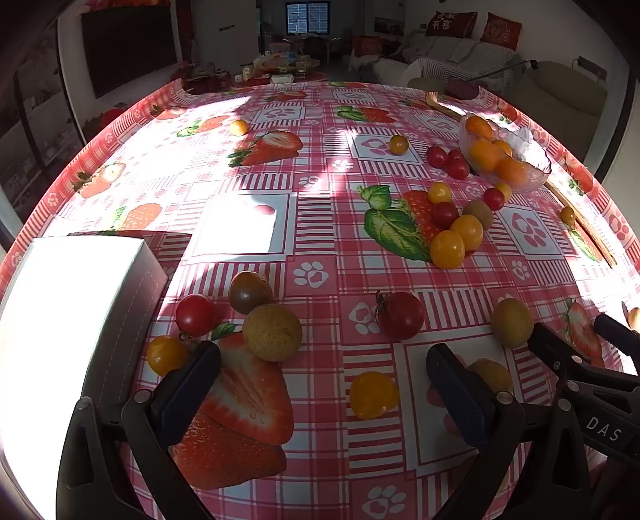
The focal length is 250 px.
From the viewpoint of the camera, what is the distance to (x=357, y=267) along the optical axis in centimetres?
14.4

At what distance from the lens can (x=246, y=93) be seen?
16.45 inches

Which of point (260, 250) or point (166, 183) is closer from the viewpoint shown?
point (260, 250)

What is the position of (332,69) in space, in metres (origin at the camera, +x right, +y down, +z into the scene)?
(0.157, -3.152, 2.848)

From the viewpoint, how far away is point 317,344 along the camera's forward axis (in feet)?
0.38

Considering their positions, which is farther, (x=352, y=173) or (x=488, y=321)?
(x=352, y=173)

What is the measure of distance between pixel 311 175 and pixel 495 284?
0.551ft

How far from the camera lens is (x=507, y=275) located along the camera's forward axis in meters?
0.14

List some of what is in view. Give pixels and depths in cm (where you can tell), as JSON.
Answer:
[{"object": "strawberry-print tablecloth", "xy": [320, 223], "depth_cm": 16.5}, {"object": "yellow tomato", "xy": [374, 395], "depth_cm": 8.8}, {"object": "white box", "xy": [76, 320]}, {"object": "red tomato", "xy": [400, 314], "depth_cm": 10.6}, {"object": "longan", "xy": [272, 332], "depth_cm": 9.9}]

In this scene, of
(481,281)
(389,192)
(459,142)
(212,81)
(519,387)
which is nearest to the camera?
(519,387)

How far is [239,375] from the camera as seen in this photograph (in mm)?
107

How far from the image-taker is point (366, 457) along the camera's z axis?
0.08m

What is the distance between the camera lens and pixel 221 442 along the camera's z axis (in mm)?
86

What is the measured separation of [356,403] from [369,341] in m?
0.04

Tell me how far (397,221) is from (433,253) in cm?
4.1

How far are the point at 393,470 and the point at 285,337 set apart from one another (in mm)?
78

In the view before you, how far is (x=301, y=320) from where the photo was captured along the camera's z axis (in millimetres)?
124

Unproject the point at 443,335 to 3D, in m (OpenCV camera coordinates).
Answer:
(0.064, 0.033, 0.118)
